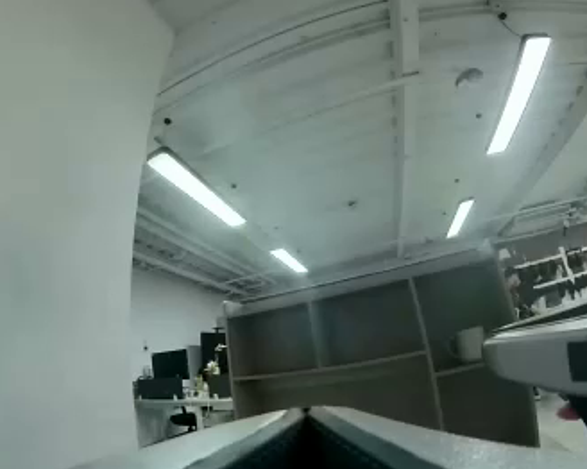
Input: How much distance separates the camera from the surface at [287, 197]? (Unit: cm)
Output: The surface at [287, 197] appears at a camera distance of 320.4 centimeters.
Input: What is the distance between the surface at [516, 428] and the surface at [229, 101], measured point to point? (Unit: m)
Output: The estimated distance from the surface at [229, 101] to the surface at [516, 428] is 2.428 meters.
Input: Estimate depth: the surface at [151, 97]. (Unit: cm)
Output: Relative to the camera, the surface at [151, 97] sits at a depth of 104.9 centimeters.
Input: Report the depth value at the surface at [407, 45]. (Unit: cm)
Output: In camera coordinates, the surface at [407, 45] has a depth of 148.3 centimeters.
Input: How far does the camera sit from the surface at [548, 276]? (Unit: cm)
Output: The camera is separated from the surface at [548, 276] by 334.8 centimeters.
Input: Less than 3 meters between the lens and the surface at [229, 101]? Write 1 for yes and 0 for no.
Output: 1
